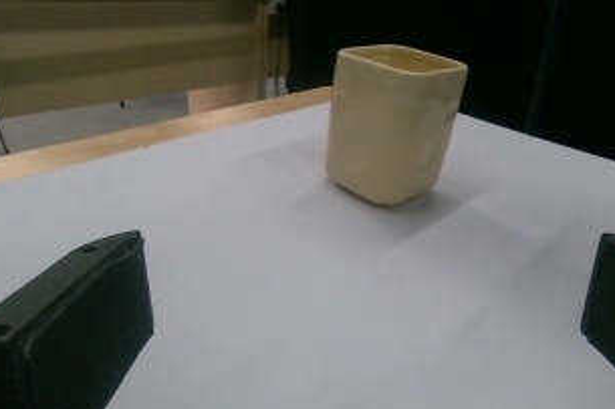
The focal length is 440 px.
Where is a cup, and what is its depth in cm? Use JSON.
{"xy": [400, 85], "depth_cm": 30.6}
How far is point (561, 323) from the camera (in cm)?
27.1
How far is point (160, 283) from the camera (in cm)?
26.6
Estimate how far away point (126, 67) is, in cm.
151.8
